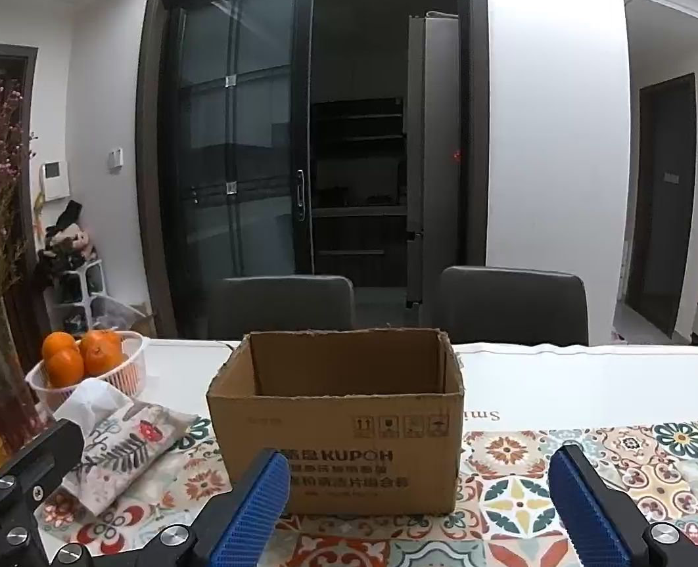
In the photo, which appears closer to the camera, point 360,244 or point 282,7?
point 282,7

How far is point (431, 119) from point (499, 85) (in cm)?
36.5

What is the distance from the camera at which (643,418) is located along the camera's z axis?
45.9cm

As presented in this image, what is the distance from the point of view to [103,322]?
5.733ft

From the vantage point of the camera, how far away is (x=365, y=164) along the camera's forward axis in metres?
3.56

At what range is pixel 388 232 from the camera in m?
3.50

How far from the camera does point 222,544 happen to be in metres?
0.07

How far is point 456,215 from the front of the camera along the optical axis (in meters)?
1.70

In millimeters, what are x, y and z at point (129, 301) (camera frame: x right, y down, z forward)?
(-1146, 53, 1883)

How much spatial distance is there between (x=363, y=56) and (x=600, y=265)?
280.0 cm

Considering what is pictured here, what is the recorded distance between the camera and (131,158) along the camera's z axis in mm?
1697

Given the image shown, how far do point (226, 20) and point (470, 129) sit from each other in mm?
1267

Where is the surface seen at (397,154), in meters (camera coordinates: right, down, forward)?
(0.396, -1.164, 3.484)

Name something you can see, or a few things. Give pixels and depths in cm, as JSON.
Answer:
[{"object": "table", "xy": [608, 378], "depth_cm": 58.4}]

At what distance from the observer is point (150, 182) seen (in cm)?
174.1

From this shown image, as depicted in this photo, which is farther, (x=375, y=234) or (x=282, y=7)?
(x=375, y=234)

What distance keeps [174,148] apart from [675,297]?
11.216 feet
